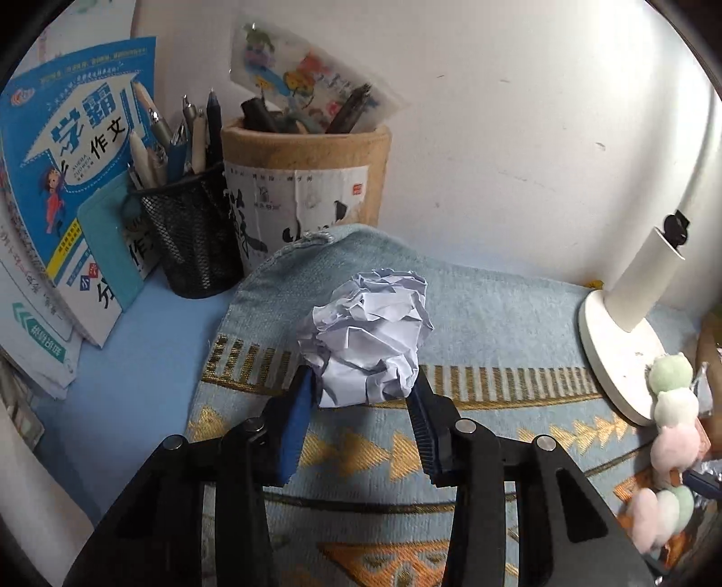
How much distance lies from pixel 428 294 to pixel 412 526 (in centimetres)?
16.0

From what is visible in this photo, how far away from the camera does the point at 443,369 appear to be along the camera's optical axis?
0.166m

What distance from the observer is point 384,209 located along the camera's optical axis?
0.208 metres

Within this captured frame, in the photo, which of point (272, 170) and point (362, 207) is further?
point (362, 207)

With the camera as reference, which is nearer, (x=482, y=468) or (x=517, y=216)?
(x=482, y=468)

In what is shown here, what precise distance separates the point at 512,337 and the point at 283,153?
0.193 meters

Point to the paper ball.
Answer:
(368, 339)

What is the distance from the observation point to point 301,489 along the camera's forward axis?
0.365ft

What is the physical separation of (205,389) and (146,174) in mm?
133

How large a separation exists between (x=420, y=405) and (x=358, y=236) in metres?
0.089

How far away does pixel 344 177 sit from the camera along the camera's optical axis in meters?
0.121

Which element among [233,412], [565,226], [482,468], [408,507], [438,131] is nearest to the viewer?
[482,468]

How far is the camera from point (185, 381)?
0.142m

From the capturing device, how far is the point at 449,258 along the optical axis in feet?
0.769

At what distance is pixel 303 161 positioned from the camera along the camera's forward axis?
0.109m

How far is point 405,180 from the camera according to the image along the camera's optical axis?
0.629ft

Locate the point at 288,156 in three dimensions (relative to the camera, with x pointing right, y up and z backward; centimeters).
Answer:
(-3.0, 6.3, -10.7)

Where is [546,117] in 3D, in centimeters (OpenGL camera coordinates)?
(14.2, 13.8, -13.7)
